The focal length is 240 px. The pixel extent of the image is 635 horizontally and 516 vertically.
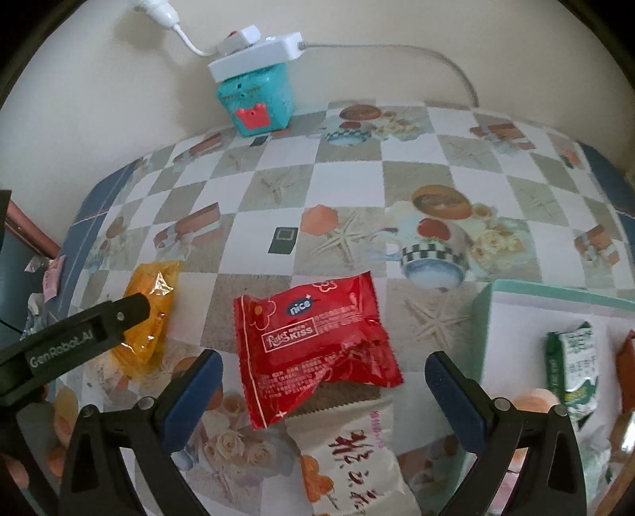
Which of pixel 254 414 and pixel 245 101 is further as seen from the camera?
pixel 245 101

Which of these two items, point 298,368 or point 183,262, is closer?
point 298,368

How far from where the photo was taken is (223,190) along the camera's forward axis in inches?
9.24

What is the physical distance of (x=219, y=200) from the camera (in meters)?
0.228

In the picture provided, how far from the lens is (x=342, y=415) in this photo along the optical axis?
0.376ft

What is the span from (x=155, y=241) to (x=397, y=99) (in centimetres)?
35.7

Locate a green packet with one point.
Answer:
[572,369]

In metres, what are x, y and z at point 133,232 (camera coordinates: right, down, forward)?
(-0.249, -0.062, 0.247)

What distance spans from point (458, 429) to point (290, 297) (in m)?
0.097

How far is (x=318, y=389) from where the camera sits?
0.453 feet

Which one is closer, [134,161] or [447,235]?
[447,235]

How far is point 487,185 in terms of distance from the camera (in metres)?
0.177

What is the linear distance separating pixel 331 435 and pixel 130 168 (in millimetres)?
572

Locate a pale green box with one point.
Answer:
(516, 294)

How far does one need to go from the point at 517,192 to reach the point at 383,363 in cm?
20.8

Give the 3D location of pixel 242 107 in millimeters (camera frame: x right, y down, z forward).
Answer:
(-96, -209, 231)

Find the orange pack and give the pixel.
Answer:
(147, 318)

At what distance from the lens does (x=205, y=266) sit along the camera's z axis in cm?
19.4

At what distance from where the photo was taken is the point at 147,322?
144 mm

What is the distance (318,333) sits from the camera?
11.4 centimetres
